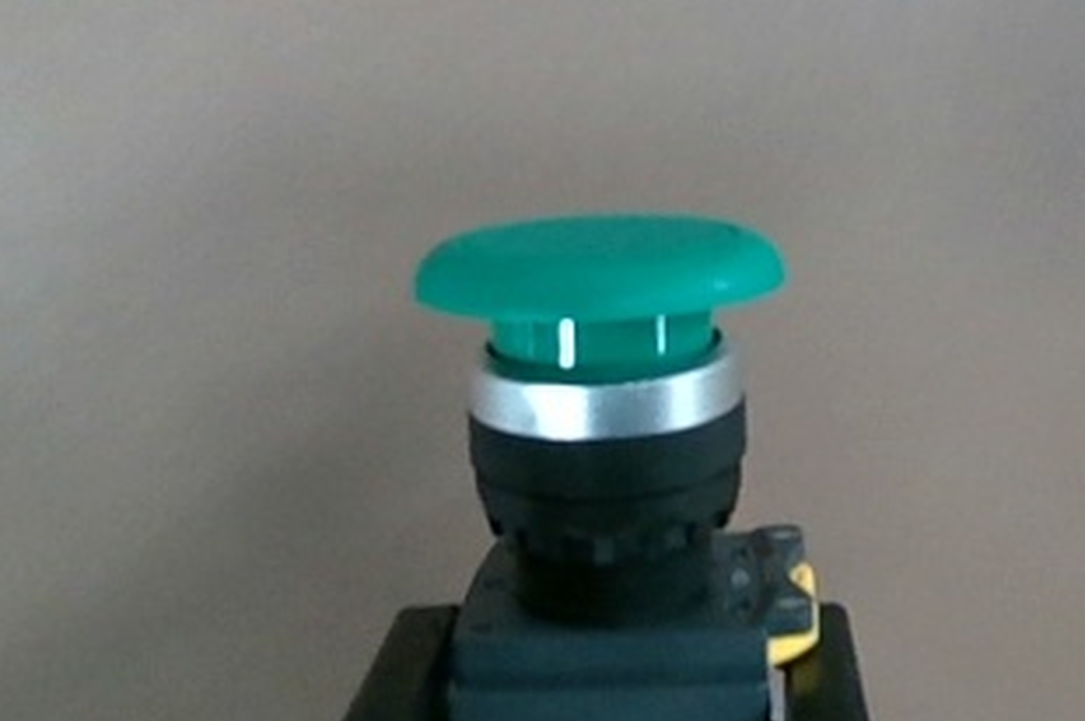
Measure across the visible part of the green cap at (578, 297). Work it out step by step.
True size ≈ 3.6 cm
Endpoints: (418, 297), (764, 297)
Size in the image = 764 - 418 = 346 px
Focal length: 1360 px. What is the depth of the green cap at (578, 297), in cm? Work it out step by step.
Distance from the camera = focal length * true size / size in the image = 1360 * 3.6 / 346 = 14.2 cm
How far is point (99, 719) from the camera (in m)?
0.32
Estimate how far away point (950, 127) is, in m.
0.30
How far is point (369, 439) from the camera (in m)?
0.31
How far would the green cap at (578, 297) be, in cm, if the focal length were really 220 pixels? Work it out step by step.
Distance from the camera = focal length * true size / size in the image = 220 * 3.6 / 346 = 2.3 cm
